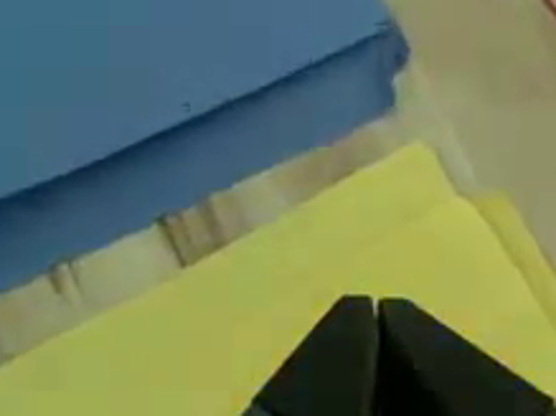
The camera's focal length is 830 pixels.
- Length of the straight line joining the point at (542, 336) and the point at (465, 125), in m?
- around 0.058 m
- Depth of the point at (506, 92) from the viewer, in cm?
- around 21.7 cm
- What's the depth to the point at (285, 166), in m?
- around 0.221 m
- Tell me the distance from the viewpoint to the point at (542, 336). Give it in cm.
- around 20.4 cm
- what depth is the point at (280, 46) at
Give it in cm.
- around 22.8 cm
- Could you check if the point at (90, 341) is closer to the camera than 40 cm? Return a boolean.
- true
